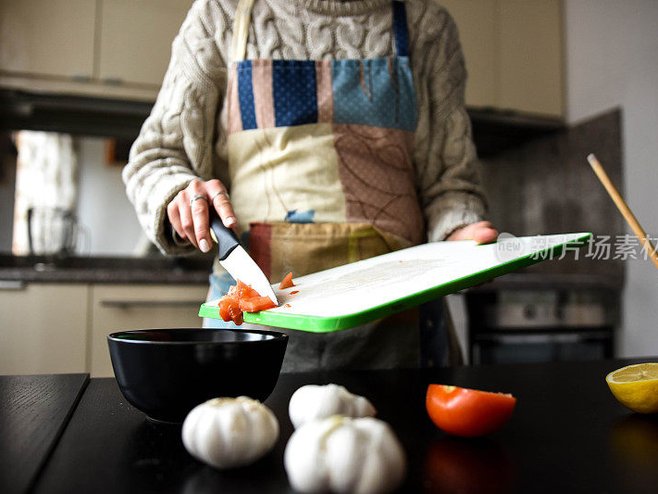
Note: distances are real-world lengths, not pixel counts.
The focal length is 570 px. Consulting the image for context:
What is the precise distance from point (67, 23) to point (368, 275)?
6.18 feet

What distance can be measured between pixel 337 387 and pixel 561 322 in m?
1.87

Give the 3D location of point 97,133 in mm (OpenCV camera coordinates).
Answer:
(-916, -447, 2267)

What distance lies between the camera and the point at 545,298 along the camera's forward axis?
2057 millimetres

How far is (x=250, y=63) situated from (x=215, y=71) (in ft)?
0.19

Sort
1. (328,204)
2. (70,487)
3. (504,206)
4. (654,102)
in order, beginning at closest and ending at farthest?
1. (70,487)
2. (328,204)
3. (654,102)
4. (504,206)

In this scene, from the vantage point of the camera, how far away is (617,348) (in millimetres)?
2160

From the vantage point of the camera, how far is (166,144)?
0.83 meters

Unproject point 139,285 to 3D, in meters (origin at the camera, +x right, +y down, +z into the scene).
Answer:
(-0.60, 0.12, 1.80)

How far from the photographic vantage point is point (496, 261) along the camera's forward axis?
1.67 ft

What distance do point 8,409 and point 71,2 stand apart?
191 centimetres

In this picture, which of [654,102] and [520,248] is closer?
[520,248]

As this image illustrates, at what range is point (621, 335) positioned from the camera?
215 centimetres

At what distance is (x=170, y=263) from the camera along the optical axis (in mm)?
2325

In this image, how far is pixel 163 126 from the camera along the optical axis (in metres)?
0.84

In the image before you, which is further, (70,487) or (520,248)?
(520,248)

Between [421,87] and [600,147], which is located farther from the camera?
[600,147]

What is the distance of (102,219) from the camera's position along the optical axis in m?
2.29

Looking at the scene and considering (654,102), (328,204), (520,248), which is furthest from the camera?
(654,102)

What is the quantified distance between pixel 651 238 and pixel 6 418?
1.89 feet

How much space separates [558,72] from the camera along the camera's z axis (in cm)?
252

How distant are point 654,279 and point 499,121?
886 mm

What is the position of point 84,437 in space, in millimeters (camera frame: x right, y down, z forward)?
(-181, 140, 424)
